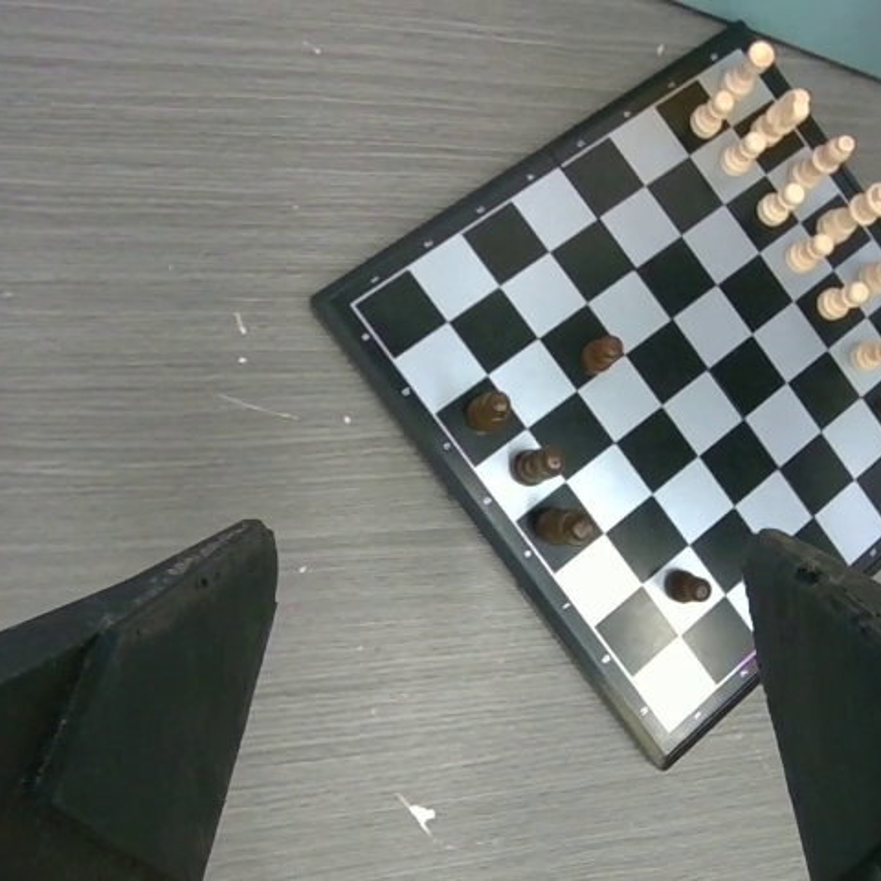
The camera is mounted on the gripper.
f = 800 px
how far is the hand from the dark pawn seen at x=540, y=463 at the finger tips
(in cm) Digits only.

19.1

Measure the gap from the fingertips to the checkered board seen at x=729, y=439. (in cm) Digits only.

27.7

